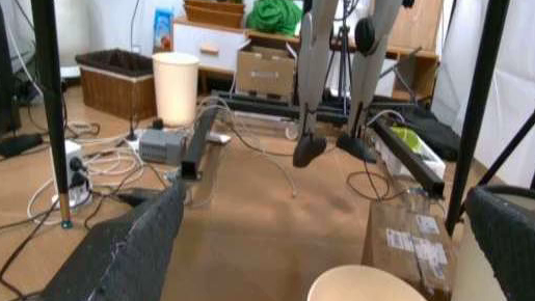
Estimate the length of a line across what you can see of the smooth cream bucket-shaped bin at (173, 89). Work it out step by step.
Real size ≈ 21.7 cm
Endpoints: (155, 89), (196, 89)
Apparent size = 196 - 155 = 41 px
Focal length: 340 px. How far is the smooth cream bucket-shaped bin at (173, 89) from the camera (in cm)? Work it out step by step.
Depth = focal length × real size / apparent size = 340 × 21.7 / 41 = 180.0 cm
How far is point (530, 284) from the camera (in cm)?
9.0
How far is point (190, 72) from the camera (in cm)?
179.4
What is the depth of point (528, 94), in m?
1.580
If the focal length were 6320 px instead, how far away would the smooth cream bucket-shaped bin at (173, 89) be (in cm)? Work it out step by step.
Depth = focal length × real size / apparent size = 6320 × 21.7 / 41 = 3345.0 cm
